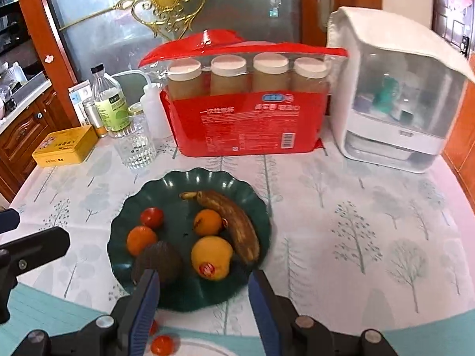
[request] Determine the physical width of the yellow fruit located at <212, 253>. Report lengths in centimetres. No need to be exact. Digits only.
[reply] 5
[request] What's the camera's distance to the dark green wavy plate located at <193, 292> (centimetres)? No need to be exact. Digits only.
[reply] 30
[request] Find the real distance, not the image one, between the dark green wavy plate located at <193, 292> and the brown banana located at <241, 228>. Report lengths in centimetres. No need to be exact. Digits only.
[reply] 11
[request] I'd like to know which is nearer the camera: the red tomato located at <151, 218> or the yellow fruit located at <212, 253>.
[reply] yellow fruit
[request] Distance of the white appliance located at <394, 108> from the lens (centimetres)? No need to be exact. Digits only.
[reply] 30
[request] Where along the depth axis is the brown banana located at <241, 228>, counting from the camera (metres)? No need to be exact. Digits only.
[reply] 0.32
